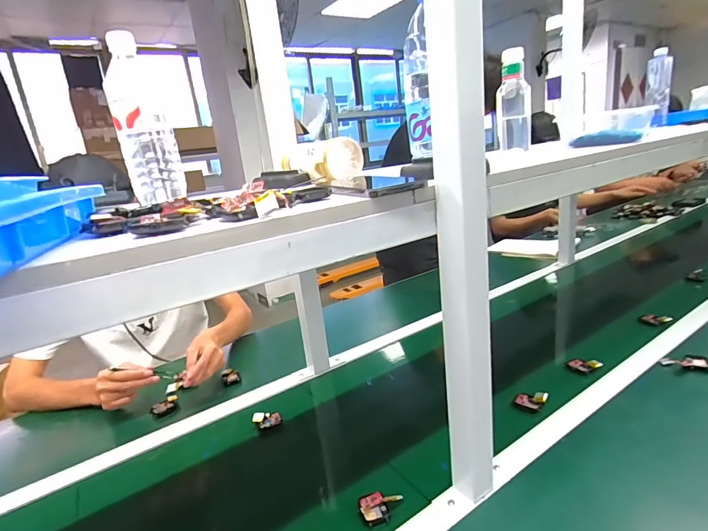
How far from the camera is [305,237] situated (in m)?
0.378

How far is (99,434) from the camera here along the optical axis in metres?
0.787

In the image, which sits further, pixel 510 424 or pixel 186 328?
pixel 186 328

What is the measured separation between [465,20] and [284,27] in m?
2.245

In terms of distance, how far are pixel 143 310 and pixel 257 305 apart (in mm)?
2586

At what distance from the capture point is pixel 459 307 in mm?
468

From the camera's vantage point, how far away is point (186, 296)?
0.331 meters

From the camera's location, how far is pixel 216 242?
0.337 meters

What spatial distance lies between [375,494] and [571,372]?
0.440 metres

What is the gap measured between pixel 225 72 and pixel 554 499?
8.641 ft

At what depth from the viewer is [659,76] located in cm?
114.6

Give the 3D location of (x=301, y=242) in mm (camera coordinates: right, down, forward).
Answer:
(-48, -21, 376)

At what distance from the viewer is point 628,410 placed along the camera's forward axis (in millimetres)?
658

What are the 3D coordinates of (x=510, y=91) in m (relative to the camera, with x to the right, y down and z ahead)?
(0.308, -0.343, 0.805)

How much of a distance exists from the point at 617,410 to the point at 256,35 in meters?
0.880

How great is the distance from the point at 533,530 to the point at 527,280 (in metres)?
1.046

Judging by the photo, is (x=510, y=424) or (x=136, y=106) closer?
(x=136, y=106)

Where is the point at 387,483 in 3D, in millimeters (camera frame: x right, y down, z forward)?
(48, 314, 585)

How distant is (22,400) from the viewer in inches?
33.74

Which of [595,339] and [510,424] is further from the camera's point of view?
[595,339]

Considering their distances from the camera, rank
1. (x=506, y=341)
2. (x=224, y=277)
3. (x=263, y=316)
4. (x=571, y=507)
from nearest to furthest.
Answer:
(x=224, y=277) < (x=571, y=507) < (x=506, y=341) < (x=263, y=316)

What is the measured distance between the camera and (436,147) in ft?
1.427

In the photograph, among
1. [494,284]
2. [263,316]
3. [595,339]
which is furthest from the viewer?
[263,316]
